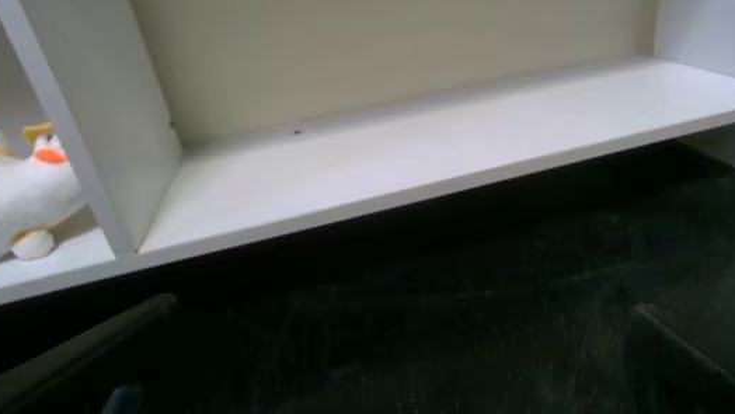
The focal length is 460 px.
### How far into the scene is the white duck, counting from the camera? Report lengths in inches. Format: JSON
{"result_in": 11.5}

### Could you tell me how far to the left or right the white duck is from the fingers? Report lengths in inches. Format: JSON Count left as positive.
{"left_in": 10.3}

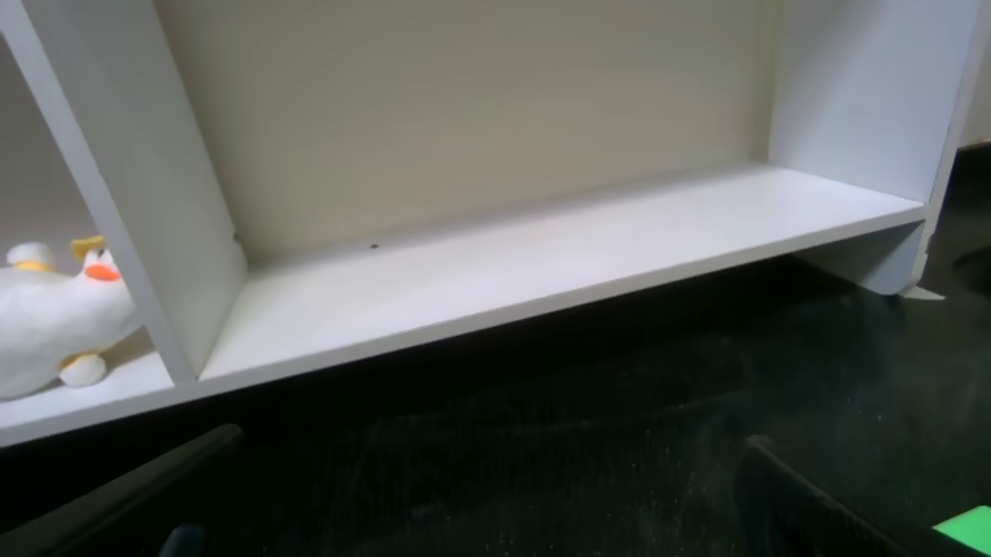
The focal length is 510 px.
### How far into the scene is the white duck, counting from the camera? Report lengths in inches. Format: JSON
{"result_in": 11.5}

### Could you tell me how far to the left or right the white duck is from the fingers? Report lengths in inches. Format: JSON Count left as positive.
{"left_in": 10.3}

